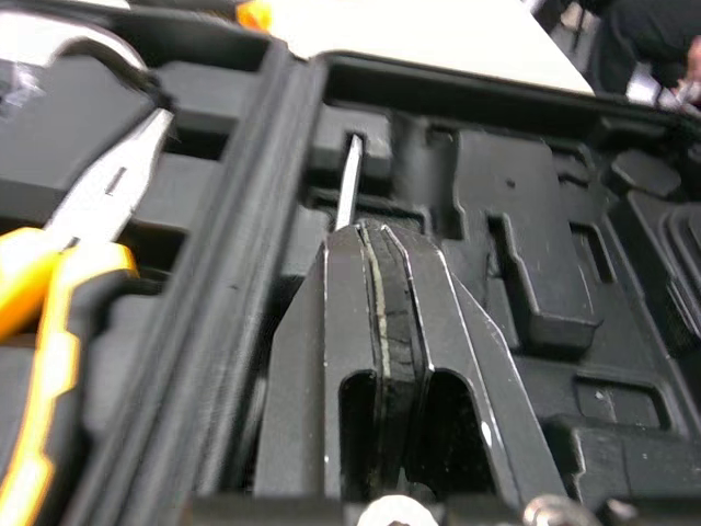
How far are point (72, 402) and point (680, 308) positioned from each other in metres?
0.160

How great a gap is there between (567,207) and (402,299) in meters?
0.125

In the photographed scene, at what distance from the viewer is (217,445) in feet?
0.276

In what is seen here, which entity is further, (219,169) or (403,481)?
(219,169)

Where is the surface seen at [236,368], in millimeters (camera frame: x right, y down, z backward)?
(-25, 23, -92)

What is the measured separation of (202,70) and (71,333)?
119 mm

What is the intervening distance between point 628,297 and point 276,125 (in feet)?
0.430

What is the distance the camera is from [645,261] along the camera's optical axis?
142 millimetres

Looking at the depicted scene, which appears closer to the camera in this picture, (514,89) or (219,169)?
(219,169)

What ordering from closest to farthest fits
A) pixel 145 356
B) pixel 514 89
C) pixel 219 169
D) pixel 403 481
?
pixel 403 481, pixel 145 356, pixel 219 169, pixel 514 89

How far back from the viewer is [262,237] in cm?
11.6

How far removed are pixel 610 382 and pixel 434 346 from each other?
0.287ft

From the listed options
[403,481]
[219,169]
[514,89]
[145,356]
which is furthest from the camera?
[514,89]

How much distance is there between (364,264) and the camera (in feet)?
0.233

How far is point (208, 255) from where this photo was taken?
0.355 ft

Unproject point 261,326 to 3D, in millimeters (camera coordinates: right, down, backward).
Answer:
(-21, 15, -100)

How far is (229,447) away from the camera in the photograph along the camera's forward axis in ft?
0.280

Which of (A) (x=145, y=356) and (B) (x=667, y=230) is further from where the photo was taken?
(B) (x=667, y=230)

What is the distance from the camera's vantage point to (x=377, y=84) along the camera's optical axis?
0.177 metres

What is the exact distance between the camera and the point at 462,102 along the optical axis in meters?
0.180

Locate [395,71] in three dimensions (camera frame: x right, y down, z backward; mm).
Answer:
(18, -77, -174)

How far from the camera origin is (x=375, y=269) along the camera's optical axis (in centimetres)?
7.0

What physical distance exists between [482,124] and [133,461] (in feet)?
0.569
